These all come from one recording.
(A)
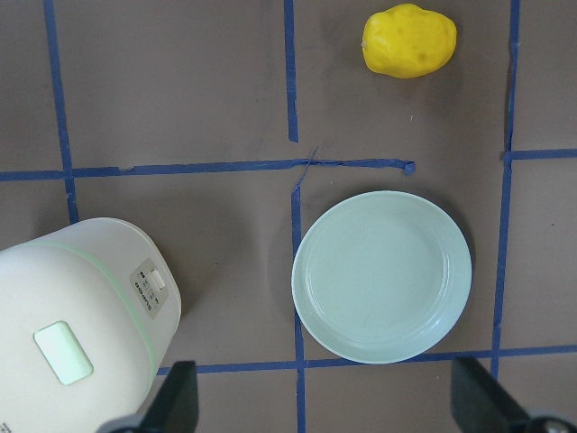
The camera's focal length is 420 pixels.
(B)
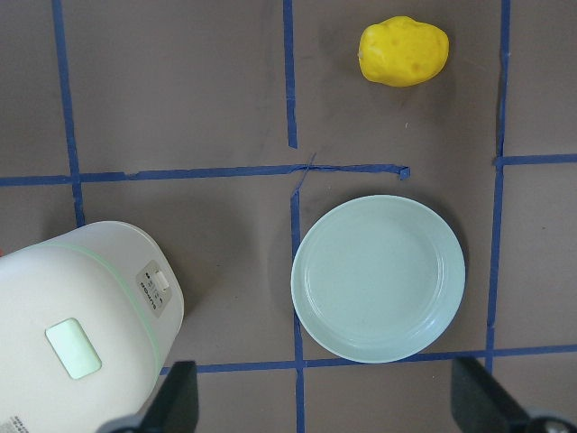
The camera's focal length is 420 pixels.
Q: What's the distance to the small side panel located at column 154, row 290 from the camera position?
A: approximately 0.390 m
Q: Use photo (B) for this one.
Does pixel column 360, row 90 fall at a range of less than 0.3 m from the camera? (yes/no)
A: no
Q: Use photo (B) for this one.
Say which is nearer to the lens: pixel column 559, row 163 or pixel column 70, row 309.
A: pixel column 70, row 309
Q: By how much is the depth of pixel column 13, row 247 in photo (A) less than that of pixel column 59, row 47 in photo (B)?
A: 0.131 m
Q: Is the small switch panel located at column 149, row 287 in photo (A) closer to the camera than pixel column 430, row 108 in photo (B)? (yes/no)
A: yes
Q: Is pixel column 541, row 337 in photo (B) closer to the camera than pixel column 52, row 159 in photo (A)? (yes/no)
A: no
